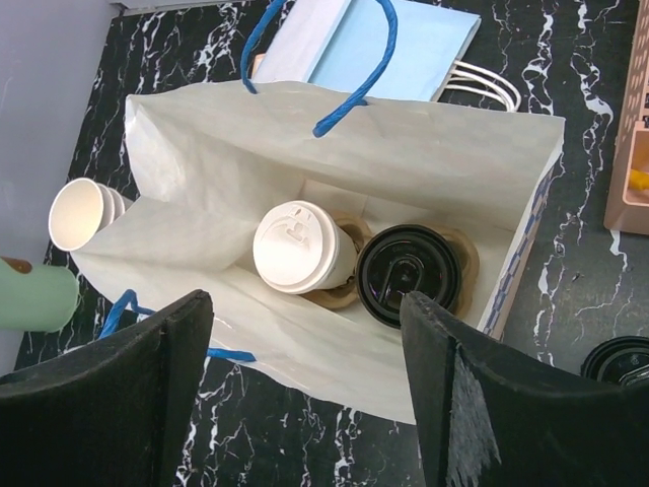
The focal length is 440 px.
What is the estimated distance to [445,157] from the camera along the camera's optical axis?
0.916ft

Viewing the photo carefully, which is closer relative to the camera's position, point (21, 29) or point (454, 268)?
point (454, 268)

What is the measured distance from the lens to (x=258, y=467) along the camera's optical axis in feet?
1.688

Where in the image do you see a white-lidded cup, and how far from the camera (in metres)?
(297, 244), 0.409 metres

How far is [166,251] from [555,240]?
14.53 inches

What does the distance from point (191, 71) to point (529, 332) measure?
605 millimetres

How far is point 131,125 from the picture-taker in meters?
0.310

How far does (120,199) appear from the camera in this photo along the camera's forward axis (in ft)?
1.756

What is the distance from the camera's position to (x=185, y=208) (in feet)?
1.106

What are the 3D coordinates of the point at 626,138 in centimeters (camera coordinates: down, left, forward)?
(-9.3, -26.6, 38.4)

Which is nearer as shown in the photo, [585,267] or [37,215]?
[585,267]

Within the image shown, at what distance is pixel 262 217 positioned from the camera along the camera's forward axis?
44.1 centimetres

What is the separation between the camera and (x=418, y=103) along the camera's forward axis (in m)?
0.225

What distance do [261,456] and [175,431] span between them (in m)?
0.450

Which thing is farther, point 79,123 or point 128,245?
point 79,123

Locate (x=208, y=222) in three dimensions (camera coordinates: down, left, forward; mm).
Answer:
(-17, 98, 372)

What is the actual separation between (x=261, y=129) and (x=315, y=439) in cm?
35.0

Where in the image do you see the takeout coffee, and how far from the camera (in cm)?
(408, 273), 36.1 cm

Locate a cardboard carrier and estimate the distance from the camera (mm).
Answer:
[335, 299], 469 mm

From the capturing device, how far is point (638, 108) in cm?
35.9
